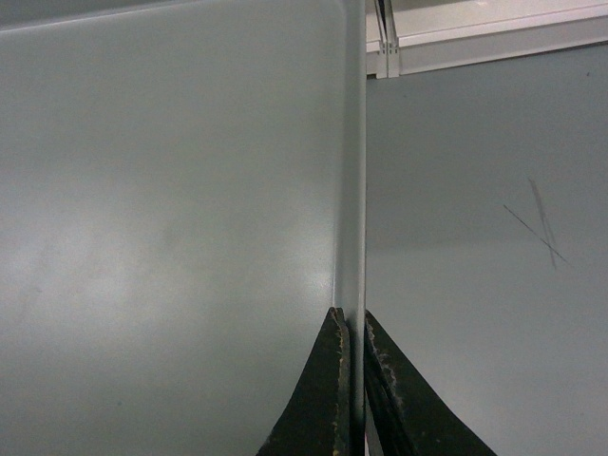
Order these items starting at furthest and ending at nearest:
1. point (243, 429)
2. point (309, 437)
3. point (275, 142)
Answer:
point (275, 142) > point (243, 429) > point (309, 437)

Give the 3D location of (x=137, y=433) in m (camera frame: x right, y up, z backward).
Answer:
(-0.049, -0.055, -0.104)

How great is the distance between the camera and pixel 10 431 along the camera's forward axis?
11.2cm

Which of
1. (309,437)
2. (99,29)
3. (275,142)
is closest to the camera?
(309,437)

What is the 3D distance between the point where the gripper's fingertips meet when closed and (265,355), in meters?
0.026

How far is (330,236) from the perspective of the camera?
0.393ft

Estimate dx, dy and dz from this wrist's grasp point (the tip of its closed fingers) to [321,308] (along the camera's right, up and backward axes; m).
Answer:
(-0.007, 0.002, -0.006)

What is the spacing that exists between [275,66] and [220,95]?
0.080ft

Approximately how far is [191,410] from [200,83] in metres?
0.120

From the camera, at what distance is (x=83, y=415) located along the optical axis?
0.357ft

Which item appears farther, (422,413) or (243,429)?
(243,429)

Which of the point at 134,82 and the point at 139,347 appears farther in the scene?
the point at 134,82

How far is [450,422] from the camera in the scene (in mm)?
64

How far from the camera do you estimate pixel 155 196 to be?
0.132m

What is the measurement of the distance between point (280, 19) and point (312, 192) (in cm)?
8.3

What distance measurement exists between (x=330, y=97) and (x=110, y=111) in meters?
0.090

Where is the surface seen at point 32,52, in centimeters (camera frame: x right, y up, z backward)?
(-13.0, 8.4, -17.4)

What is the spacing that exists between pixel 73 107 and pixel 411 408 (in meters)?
0.171

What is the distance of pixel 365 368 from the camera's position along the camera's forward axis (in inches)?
3.28

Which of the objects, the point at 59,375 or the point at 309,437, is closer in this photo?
the point at 309,437

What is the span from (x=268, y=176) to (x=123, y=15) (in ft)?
0.385

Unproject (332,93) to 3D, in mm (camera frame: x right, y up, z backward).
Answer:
(7, 52, -140)

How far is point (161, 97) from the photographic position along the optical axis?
0.500 feet

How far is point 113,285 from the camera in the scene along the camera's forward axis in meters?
0.121

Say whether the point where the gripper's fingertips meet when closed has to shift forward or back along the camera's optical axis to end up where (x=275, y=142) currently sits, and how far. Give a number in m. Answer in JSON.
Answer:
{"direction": "forward", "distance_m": 0.033}

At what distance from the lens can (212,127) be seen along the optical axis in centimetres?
14.2

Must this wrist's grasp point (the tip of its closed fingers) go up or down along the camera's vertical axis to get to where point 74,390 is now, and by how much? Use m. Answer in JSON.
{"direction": "down", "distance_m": 0.023}
